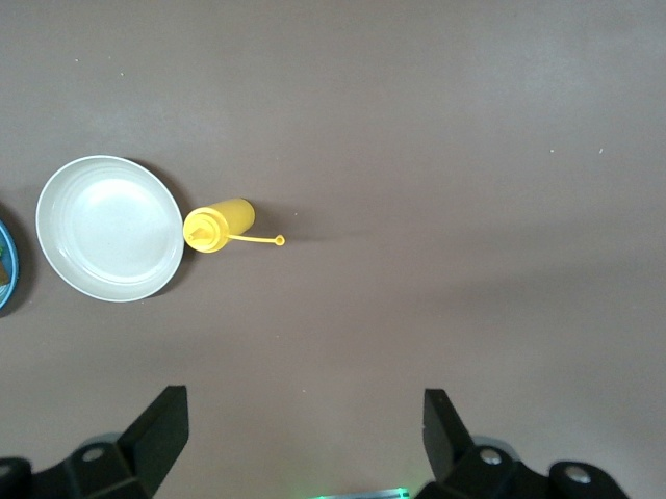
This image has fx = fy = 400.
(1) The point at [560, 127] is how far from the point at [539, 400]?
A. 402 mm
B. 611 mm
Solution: A.
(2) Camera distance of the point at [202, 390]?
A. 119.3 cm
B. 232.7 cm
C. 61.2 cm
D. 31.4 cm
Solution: C.
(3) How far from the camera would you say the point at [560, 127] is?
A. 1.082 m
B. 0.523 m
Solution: B.
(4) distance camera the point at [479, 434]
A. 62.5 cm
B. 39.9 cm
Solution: A.
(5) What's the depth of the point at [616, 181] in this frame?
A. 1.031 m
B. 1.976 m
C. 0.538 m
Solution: C.
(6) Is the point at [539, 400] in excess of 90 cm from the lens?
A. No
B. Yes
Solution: A.
